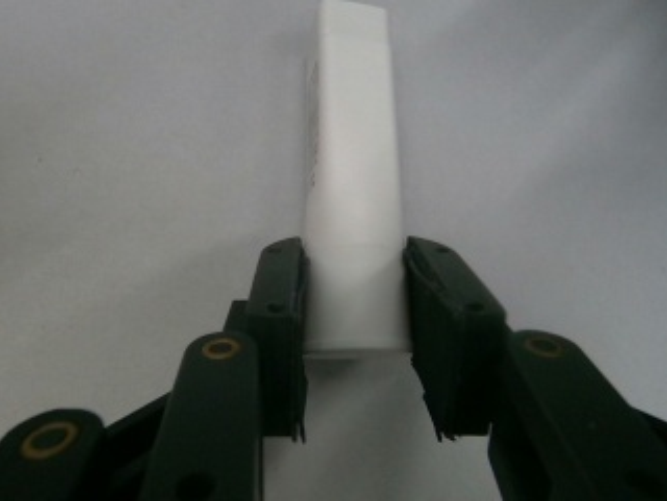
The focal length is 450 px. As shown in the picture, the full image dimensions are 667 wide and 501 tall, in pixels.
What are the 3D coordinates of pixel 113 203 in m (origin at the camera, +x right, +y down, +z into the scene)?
(-0.056, -0.012, 0.111)

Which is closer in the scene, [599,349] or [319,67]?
[319,67]

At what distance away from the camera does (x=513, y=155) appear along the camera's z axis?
0.137 meters

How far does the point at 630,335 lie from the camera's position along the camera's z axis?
0.127 meters

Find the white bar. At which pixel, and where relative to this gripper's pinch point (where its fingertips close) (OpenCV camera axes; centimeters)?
(351, 178), offset (0.1, -2.2, -2.5)

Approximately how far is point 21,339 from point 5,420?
1.7 cm

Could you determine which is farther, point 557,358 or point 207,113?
point 207,113

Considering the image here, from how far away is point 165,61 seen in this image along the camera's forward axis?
12.5cm

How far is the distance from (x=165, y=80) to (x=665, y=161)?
0.153 meters

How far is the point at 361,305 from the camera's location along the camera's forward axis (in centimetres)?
7.9

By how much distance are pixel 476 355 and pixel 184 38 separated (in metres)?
0.117

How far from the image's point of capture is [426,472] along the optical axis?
0.350 ft

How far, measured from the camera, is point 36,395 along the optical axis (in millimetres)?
96

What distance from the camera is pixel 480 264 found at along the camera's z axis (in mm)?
125

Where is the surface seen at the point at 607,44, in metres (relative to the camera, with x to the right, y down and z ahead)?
(0.092, -0.069, 0.156)

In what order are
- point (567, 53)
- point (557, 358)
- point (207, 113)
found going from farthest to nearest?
point (567, 53) → point (207, 113) → point (557, 358)

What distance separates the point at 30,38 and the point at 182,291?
8.4 centimetres

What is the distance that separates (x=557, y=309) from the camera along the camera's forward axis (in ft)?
0.409
